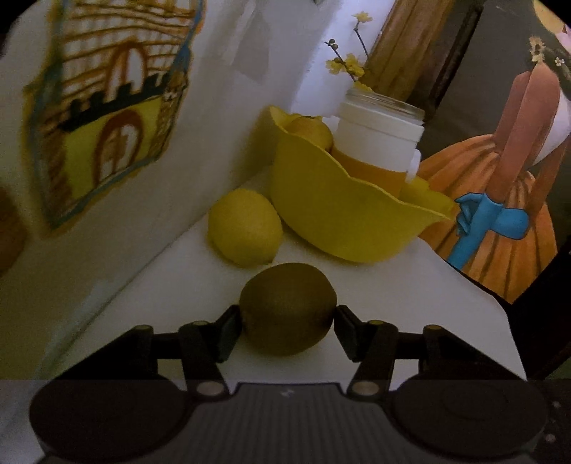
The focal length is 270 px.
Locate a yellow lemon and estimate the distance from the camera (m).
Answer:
[245,227], 0.179 m

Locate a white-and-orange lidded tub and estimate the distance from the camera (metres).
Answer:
(378, 150), 0.206 metres

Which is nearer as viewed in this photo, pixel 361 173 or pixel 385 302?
pixel 361 173

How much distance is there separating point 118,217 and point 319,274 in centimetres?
10.8

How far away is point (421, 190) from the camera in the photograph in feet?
0.954

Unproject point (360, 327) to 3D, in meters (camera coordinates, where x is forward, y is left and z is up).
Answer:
(0.107, -0.032, -0.034)

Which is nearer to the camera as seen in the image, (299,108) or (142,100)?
(142,100)

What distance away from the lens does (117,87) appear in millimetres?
63

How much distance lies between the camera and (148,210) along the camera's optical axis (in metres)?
0.128

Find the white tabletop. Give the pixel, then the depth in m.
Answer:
(410, 286), 0.283 m

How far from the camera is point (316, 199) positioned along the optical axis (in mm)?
211

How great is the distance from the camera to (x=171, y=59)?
0.262ft

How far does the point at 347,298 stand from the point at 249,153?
17.0 centimetres

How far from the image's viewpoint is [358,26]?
23.9 centimetres

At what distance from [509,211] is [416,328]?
1.782 feet

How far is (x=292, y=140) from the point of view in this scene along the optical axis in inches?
7.77

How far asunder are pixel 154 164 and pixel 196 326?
78mm

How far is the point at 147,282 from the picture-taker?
0.155m

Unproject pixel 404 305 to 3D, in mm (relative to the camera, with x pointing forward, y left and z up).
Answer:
(250, -122, -60)

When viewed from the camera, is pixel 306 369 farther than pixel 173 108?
Yes
